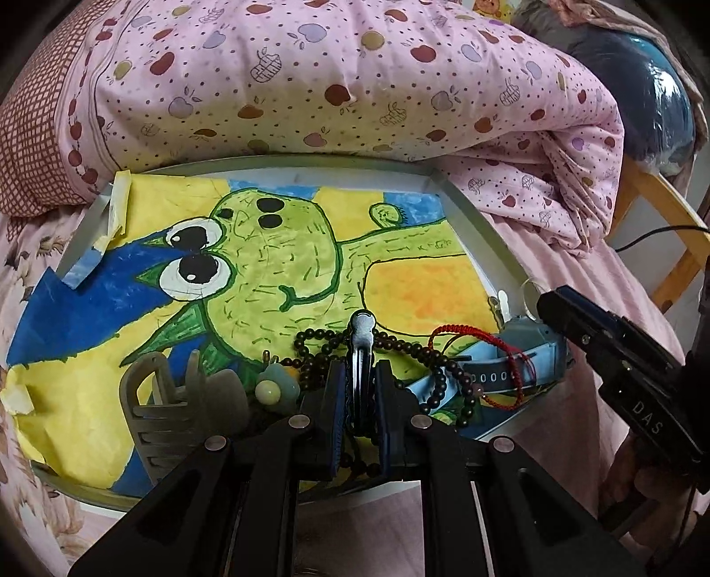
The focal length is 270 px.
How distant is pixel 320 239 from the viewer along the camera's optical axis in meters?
0.207

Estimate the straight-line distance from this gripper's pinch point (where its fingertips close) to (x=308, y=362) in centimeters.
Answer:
2.5

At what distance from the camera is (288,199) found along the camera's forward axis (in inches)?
8.98

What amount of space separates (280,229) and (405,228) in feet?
0.363

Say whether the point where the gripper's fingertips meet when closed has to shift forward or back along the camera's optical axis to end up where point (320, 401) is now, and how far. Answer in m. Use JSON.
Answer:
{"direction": "back", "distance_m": 0.042}

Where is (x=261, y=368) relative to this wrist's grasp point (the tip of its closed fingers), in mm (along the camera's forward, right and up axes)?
(6, -51, -2)

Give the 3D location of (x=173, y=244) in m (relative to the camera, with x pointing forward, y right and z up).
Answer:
(0.173, -0.141, 0.042)

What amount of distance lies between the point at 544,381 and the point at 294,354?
0.141 meters

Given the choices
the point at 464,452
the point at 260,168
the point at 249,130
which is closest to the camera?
the point at 464,452

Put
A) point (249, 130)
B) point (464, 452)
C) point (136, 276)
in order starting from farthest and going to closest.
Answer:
point (249, 130) > point (136, 276) > point (464, 452)

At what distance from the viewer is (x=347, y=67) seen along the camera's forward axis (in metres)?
0.136

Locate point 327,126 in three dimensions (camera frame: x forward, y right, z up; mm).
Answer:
(184, -23, 137)

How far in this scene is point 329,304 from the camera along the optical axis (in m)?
0.173

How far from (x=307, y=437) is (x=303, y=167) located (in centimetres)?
23.4

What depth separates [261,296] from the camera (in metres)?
0.165

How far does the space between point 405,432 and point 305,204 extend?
0.205 m

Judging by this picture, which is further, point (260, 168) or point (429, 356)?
point (260, 168)

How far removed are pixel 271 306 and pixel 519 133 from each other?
0.354 m

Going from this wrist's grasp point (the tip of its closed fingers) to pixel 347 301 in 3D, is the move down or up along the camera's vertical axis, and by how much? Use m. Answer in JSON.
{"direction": "up", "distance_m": 0.033}

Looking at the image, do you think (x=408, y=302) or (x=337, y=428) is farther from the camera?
(x=408, y=302)

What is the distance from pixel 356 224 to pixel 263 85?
0.138 metres

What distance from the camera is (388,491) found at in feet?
0.368

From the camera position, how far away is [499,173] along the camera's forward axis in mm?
280

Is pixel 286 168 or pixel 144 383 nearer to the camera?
pixel 144 383

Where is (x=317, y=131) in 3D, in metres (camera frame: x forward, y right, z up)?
(0.189, -0.031, 0.135)

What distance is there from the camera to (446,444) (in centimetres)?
6.8

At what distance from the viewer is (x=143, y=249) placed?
0.163 m
